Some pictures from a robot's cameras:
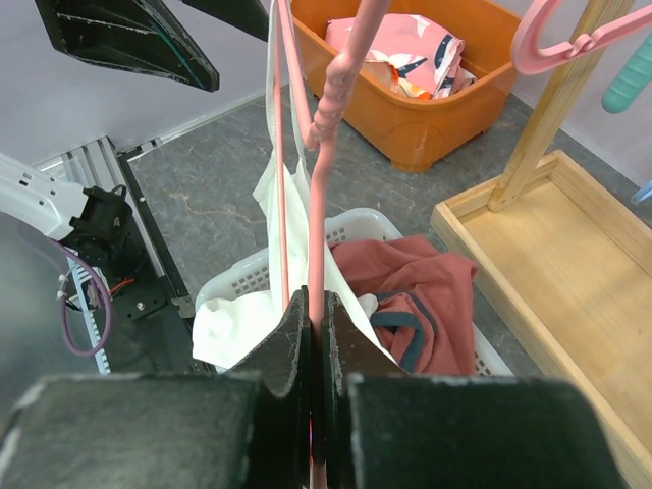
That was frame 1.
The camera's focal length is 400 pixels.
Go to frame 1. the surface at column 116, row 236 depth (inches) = 20.5
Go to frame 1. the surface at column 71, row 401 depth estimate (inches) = 1.3
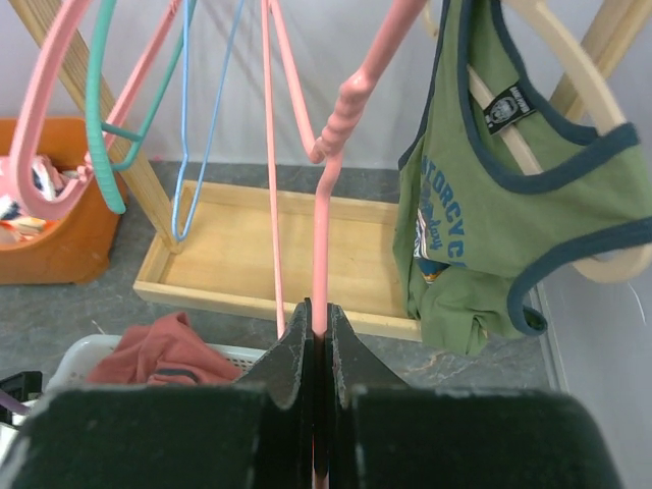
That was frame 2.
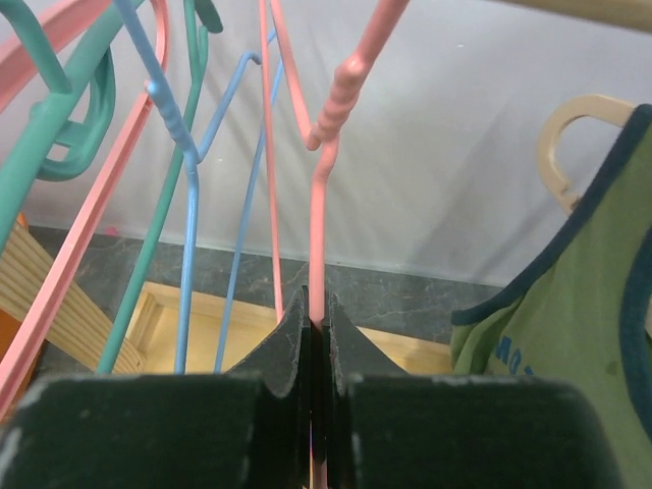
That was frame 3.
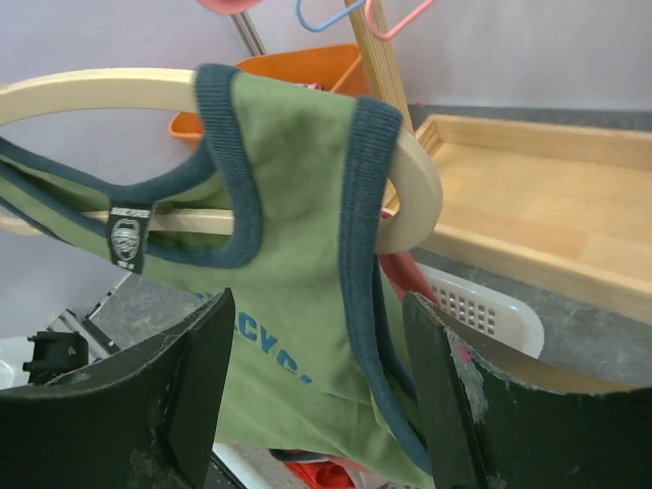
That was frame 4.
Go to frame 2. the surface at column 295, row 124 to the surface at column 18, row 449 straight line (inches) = 31.1
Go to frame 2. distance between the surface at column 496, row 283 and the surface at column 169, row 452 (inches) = 17.8
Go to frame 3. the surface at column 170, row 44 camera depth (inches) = 14.9
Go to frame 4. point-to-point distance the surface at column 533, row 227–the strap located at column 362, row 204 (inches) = 18.1
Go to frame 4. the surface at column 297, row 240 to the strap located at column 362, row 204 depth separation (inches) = 1.9
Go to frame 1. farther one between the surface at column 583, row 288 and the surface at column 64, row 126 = surface at column 64, row 126
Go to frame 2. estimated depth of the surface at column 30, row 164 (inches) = 11.9
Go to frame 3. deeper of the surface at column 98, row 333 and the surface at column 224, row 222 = surface at column 224, row 222
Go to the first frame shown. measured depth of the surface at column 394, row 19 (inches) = 28.0
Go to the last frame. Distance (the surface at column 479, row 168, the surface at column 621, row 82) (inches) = 9.3
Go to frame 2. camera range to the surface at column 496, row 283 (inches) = 17.1
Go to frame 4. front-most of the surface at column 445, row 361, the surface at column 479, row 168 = surface at column 445, row 361
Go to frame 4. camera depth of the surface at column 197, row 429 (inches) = 4.0
